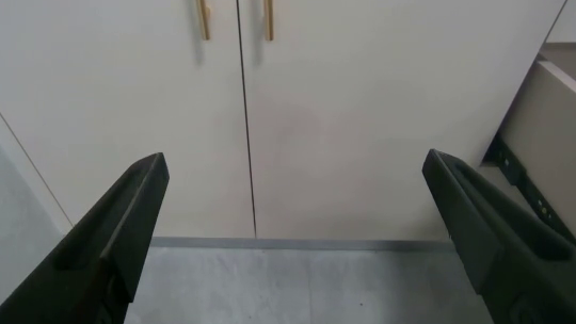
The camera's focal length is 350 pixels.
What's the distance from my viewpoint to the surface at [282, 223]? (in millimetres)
736 millimetres
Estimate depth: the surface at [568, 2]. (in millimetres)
451 millimetres
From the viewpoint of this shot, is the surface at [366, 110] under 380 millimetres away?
no
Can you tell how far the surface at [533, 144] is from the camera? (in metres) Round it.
0.53 metres
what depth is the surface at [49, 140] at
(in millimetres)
568 millimetres
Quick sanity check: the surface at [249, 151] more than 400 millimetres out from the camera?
yes
